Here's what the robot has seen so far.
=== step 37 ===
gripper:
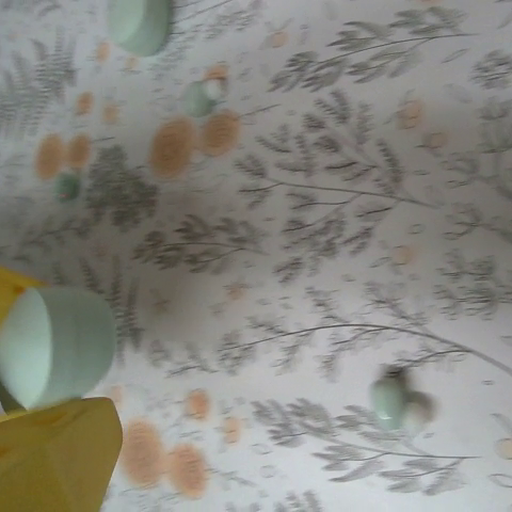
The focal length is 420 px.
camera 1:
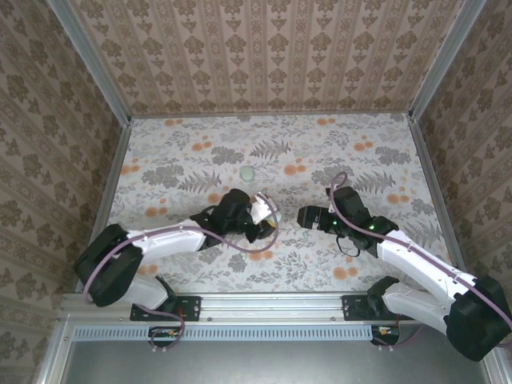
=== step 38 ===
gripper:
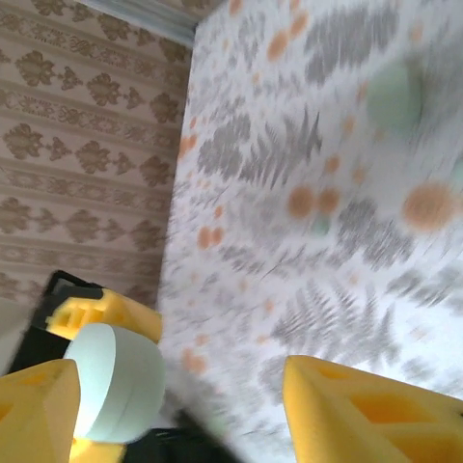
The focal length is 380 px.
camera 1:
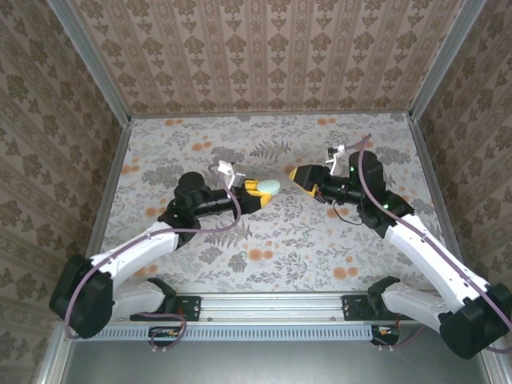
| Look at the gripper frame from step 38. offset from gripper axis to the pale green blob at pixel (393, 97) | 18.9 cm to the right / 4.0 cm up |
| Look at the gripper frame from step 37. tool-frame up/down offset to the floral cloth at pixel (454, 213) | 1.1 cm up |
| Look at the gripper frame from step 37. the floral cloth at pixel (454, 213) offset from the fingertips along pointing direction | 10.3 cm |
